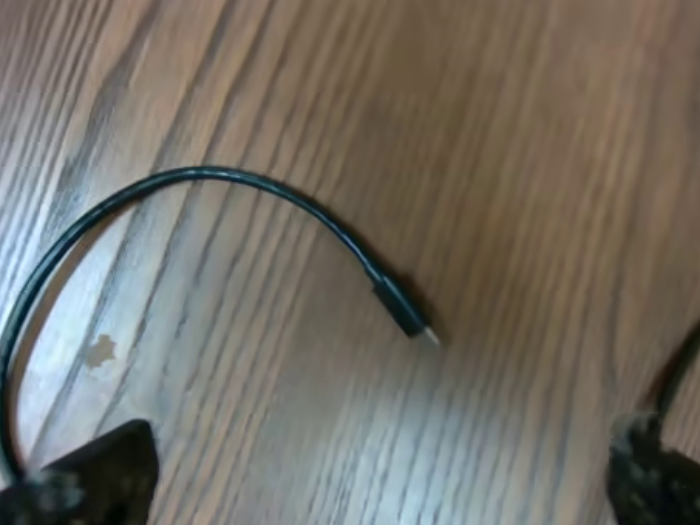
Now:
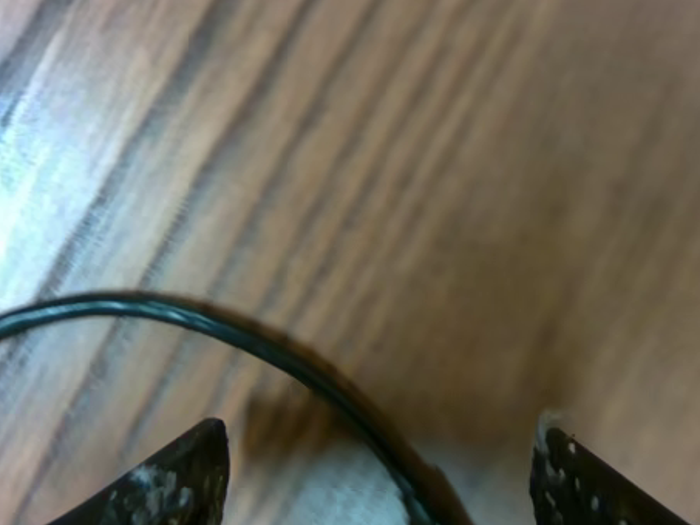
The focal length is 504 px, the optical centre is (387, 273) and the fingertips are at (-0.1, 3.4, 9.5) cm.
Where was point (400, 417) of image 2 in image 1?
[358, 226]
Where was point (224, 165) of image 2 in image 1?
[240, 91]
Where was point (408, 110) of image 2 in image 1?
[336, 49]
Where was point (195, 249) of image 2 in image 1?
[228, 140]
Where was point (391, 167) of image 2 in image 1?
[331, 83]
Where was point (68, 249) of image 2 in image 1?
[166, 139]
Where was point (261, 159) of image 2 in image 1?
[259, 87]
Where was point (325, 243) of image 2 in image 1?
[300, 129]
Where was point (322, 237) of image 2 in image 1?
[298, 125]
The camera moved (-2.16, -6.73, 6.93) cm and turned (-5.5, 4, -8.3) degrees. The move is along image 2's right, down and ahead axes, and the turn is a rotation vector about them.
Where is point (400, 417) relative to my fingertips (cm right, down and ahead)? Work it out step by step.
In image 1: (358, 226)
Lens distortion: small
Without the rotation = (358, 226) rotated by (5.5, -4, 8.3) degrees = (333, 170)
Shift in y = 170 − 417 = -247 px
Pixels from centre = 170 − 273 = -103 px
Depth = (focal length × move down − pixels from centre × move ahead) / shift = (504 × (-6.73) − (-103) × 6.93) / (-247) = (-3391.92 − (-713.79)) / (-247) = -2678.13 / (-247) = 10.8 cm
Right of the camera = (x − centre x) × depth / focal length = (400 − 387) × 10.8 / 504 = 0.3 cm
Down from the camera = (y − centre y) × depth / focal length = (417 − 273) × 10.8 / 504 = 3.1 cm
From the fingertips = (right, down, depth) − fingertips = (0.3, 3.1, 10.8) − (-0.1, 3.4, 9.5) = (0.4, -0.3, 1.3) cm
Between the fingers? maybe
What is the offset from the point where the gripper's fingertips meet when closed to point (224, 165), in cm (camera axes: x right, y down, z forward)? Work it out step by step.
In image 1: (240, 91)
Lens distortion: small
Without the rotation = (240, 91) rotated by (5.5, -4, 8.3) degrees = (227, 6)
Shift in y = 6 − 165 = -159 px
Pixels from centre = 6 − 273 = -267 px
Depth = (focal length × move down − pixels from centre × move ahead) / shift = (504 × (-6.73) − (-267) × 6.93) / (-159) = (-3391.92 − (-1850.31)) / (-159) = -1541.61 / (-159) = 9.7 cm
Right of the camera = (x − centre x) × depth / focal length = (224 − 387) × 9.7 / 504 = -3.1 cm
Down from the camera = (y − centre y) × depth / focal length = (165 − 273) × 9.7 / 504 = -2.1 cm
From the fingertips = (right, down, depth) − fingertips = (-3.1, -2.1, 9.7) − (-0.1, 3.4, 9.5) = (-3.0, -5.5, 0.2) cm
Between the fingers? no
